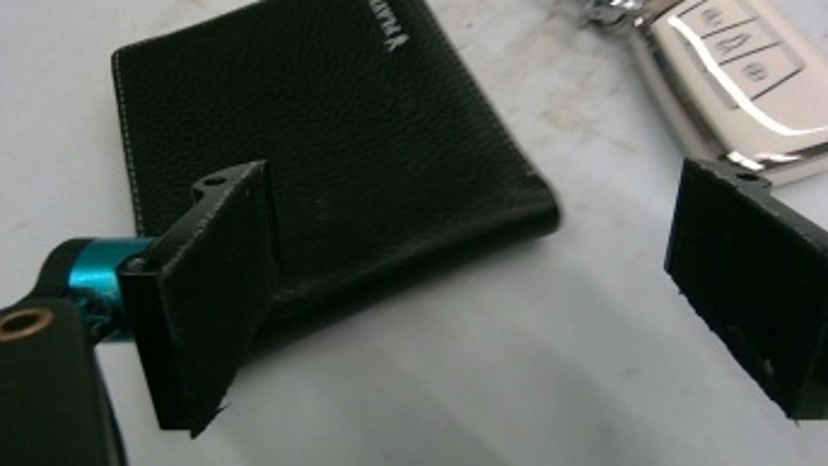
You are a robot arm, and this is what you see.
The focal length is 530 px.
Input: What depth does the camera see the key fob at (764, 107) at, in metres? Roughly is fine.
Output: About 0.13 m.
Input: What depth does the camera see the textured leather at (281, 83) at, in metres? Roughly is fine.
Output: About 0.15 m.
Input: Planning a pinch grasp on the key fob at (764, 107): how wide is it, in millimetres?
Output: About 43 mm.
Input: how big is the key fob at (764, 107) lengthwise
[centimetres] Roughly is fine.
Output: Somewhere around 6 cm.
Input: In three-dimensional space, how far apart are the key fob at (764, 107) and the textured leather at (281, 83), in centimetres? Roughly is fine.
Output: Around 13 cm.
